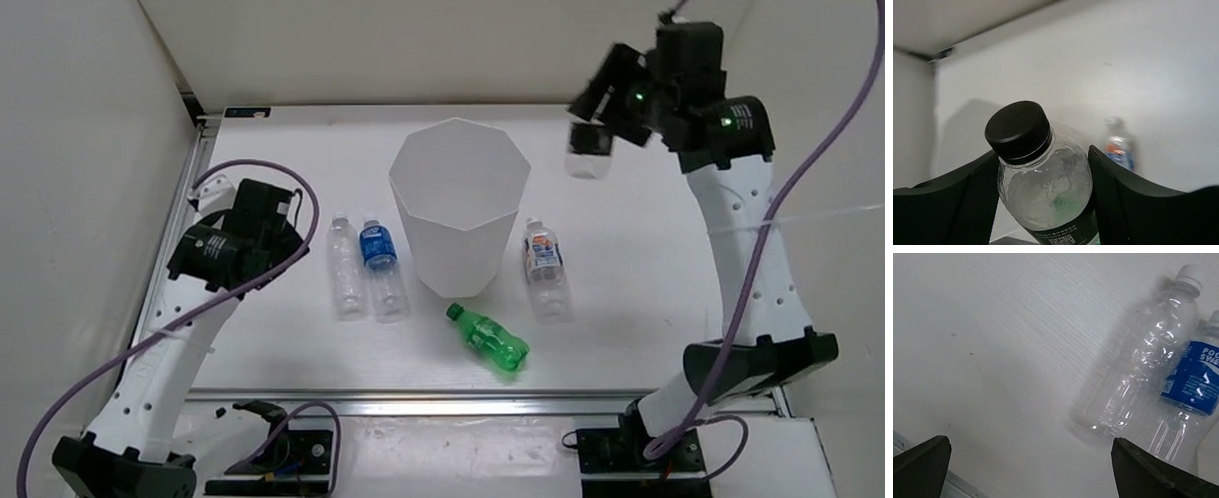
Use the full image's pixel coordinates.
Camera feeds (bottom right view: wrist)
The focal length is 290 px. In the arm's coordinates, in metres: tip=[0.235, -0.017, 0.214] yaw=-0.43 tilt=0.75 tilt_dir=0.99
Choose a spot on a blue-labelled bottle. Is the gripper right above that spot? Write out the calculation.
Blue-labelled bottle: at (1196, 382)
Going straight down, the gripper lands at: (1012, 399)
Gap right in the picture ≈ 0.192 m
Gap up in the picture ≈ 0.023 m
Picture right, in the arm's axes = (cos(yaw), sin(yaw)) = (cos(-0.43), sin(-0.43)) = (0.909, -0.417)
Picture up, in the arm's axes = (-sin(yaw), cos(yaw)) = (0.417, 0.909)
Move = gap right · picture right + gap up · picture up = 0.192 · (0.909, -0.417) + 0.023 · (0.417, 0.909) = (0.184, -0.059) m
New position = tip + move = (0.235, -0.017) + (0.184, -0.059) = (0.419, -0.076) m
Distance to move = √(0.184² + (-0.059)²) = 0.193 m
Lined up (within 0.02 m)? 0.193 ≥ 0.02, so no
